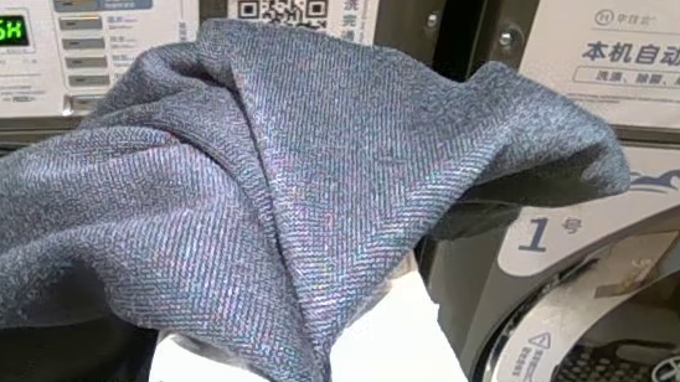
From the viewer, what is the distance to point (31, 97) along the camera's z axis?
553mm

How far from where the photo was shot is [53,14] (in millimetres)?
512

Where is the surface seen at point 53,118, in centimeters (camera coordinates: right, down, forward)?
(-20.7, -5.3, 56.7)

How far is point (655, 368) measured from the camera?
2.772 feet

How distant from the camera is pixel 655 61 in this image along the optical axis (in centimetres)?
58.0

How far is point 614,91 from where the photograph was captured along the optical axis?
0.60 meters

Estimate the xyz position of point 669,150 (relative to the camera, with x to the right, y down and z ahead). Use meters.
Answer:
(0.236, -0.028, 0.634)

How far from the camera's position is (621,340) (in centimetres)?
80.5

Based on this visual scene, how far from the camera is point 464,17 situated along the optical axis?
2.095ft

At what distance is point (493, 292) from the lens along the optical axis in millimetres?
746

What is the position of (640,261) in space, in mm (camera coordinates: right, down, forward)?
(249, 60, 724)

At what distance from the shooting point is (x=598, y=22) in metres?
0.56

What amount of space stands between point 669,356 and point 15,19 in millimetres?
674
